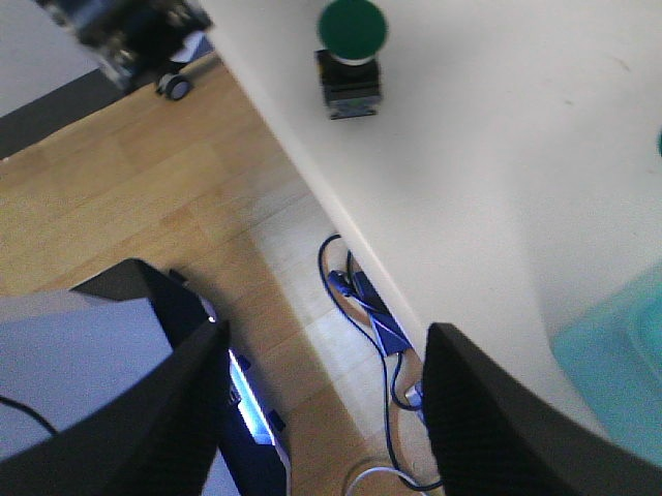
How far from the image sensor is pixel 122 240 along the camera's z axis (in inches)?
43.79

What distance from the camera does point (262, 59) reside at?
35.9 cm

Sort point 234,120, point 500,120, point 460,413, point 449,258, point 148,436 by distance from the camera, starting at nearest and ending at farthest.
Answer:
point 148,436, point 460,413, point 449,258, point 500,120, point 234,120

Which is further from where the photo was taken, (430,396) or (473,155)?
(473,155)

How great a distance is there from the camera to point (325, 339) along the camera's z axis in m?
1.047

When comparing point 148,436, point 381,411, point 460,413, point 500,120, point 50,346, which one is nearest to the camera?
point 148,436

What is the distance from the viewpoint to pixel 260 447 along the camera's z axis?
86.8 cm

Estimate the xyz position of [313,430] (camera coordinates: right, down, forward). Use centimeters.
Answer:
(-2.7, 37.9, 99.7)

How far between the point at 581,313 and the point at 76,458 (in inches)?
12.02

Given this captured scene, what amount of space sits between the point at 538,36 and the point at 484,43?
0.039m

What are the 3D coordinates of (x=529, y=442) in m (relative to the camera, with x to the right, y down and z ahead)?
(0.027, 0.028, 0.069)

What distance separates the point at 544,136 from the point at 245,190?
0.870 metres

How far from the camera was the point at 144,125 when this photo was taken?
119.3 centimetres

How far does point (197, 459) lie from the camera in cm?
9.2

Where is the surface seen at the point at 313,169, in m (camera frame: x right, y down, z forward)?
(-0.009, -0.044, 0.336)

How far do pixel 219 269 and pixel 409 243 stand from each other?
825mm

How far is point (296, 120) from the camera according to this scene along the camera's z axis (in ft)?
1.134

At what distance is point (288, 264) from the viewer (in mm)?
1095

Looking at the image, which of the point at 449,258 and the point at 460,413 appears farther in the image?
the point at 449,258

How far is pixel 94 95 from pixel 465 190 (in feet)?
3.512

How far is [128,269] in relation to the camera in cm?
90.7

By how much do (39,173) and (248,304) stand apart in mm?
566

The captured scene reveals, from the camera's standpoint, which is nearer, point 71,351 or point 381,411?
point 71,351
